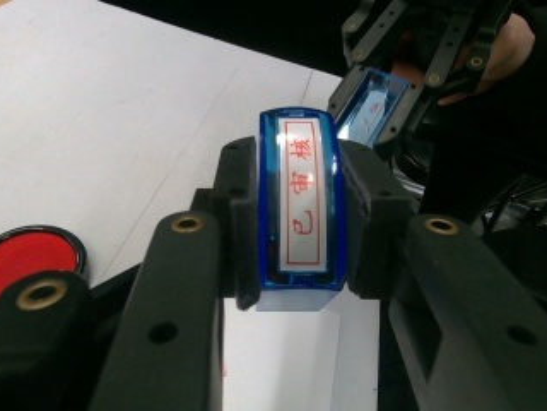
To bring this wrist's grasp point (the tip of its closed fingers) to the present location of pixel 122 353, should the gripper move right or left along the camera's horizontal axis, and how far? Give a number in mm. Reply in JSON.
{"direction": "left", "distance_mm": 23}

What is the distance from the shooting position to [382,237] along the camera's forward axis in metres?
0.086

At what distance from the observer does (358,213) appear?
89mm

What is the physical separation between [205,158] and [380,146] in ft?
0.674

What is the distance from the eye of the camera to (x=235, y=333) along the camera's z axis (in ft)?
0.815

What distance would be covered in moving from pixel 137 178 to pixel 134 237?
62 mm

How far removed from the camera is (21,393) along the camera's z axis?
0.045 metres

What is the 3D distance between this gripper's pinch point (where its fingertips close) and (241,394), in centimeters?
16.8

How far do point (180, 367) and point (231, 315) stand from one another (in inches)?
8.55

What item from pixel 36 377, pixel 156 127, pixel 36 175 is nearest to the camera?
pixel 36 377

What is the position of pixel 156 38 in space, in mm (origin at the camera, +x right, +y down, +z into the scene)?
(-154, -219, 484)

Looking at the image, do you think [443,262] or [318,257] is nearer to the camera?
[443,262]

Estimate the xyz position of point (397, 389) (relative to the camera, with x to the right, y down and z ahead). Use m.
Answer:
(0.083, 0.123, 0.248)

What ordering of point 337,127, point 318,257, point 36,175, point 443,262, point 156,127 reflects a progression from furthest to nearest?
point 156,127 → point 36,175 → point 337,127 → point 318,257 → point 443,262

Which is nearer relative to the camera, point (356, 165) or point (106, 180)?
point (356, 165)

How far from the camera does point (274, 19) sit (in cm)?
63.4

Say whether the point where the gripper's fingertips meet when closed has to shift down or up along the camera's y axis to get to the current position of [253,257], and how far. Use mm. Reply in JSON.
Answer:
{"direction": "down", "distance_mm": 17}

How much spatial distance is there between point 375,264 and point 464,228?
2.1 cm

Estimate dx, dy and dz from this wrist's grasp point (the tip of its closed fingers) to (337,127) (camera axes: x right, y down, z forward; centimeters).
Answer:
(3.0, -3.6, 8.5)

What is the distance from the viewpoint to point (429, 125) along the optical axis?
0.359 metres

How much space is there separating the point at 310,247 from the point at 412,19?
18.4 centimetres

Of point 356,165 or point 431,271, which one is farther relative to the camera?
point 356,165

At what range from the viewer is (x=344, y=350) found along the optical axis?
10.15 inches

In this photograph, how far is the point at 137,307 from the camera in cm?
5.6

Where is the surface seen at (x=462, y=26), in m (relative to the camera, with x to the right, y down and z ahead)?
(0.099, -0.094, 0.195)

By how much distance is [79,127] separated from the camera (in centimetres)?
34.3

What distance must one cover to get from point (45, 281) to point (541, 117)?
37.7 cm
